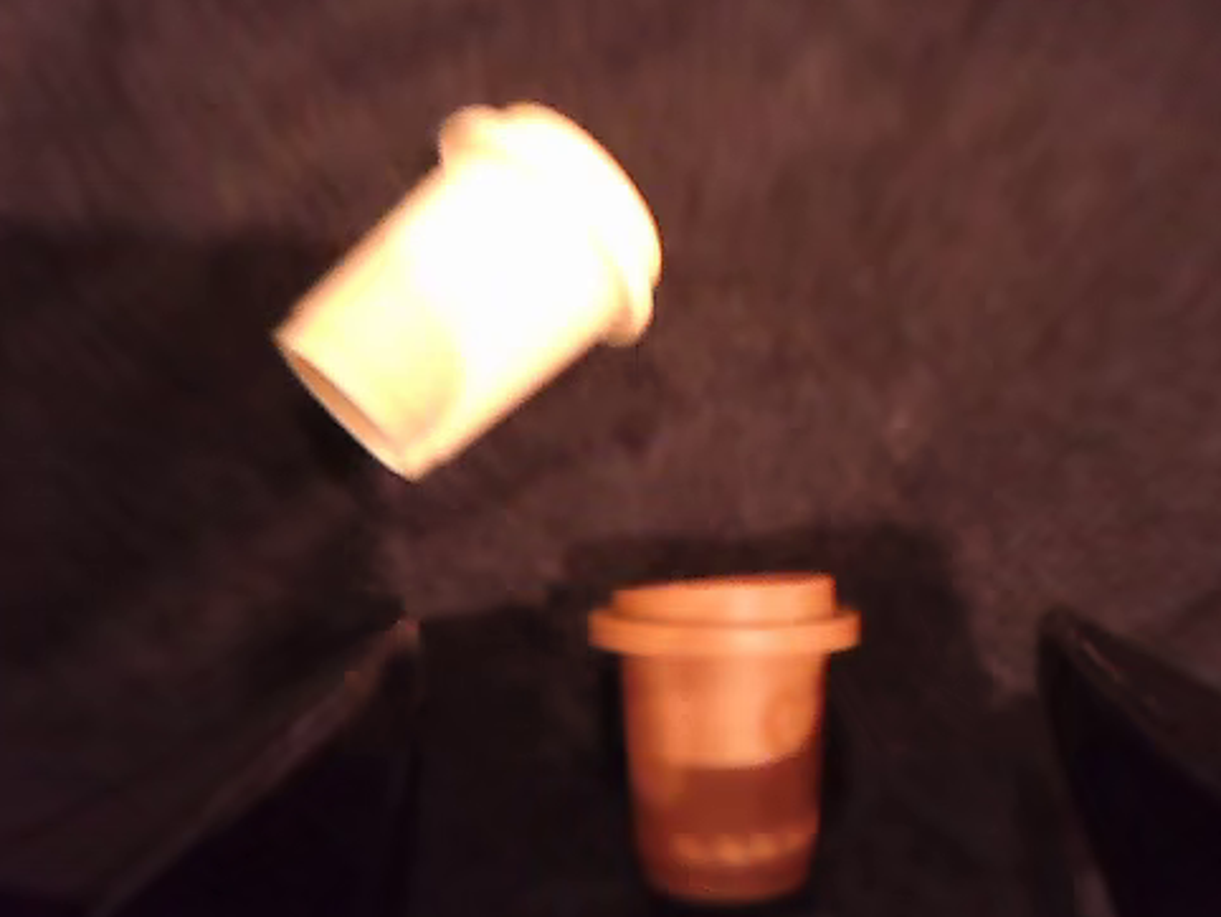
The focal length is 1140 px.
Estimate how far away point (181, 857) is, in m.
0.082
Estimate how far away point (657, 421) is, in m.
0.165
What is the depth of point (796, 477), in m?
0.165
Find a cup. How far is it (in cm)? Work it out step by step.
Location: (520, 259)
Endpoints: (345, 426), (612, 159)
Size in the image = √((612 − 345)² + (426 − 159)²) = 378 px
Physical size ≈ 4.9 cm
Distance = focal length × physical size ÷ size in the image = 1140 × 4.9 ÷ 378 = 14.8 cm
